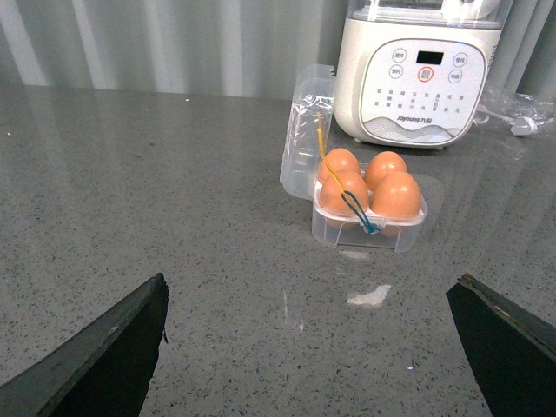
In the gripper's frame of reference, is the white kitchen appliance up or down from the jaws' axis, and how much?
0.9 inches up in the wrist view.
To center the gripper on the brown egg at (387, 162), go left or right?
Should be right.
Looking at the gripper, is the white kitchen appliance off to its left or its right?
Should be right.
Along the approach axis only, how far from the fingertips to the white kitchen appliance?
About 15.5 inches along the axis.
